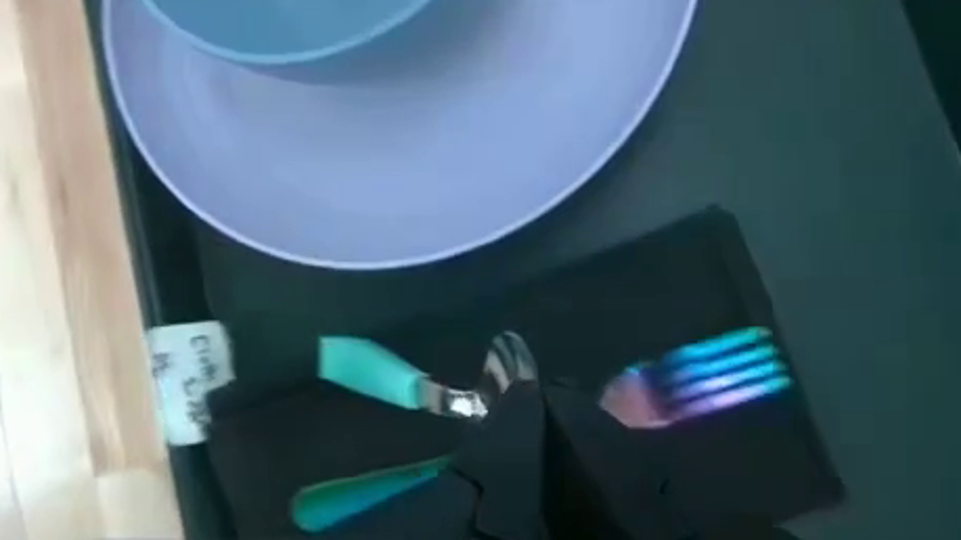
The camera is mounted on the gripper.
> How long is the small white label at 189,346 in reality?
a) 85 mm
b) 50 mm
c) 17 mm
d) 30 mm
b) 50 mm
